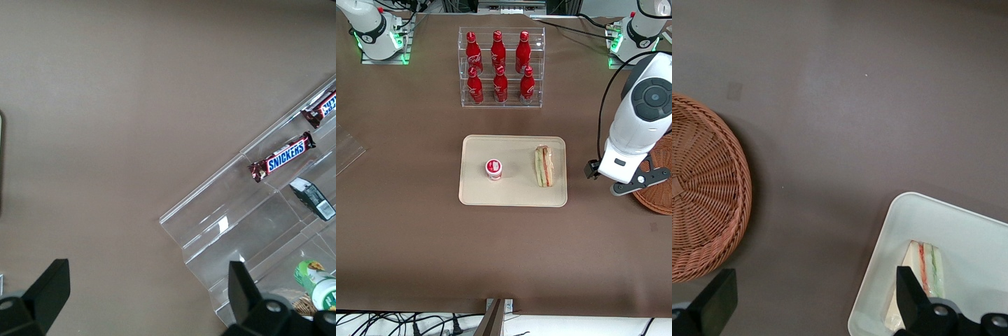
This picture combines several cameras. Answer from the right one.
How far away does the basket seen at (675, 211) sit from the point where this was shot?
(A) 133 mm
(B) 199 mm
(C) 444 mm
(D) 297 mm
(C)
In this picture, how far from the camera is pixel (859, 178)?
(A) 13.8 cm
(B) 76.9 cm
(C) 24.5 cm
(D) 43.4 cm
(D)
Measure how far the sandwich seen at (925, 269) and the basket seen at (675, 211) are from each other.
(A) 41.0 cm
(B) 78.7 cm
(A)
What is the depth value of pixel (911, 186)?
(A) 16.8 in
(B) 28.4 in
(A)
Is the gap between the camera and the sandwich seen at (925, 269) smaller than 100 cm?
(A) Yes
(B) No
(A)
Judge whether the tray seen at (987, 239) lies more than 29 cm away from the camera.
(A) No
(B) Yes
(B)
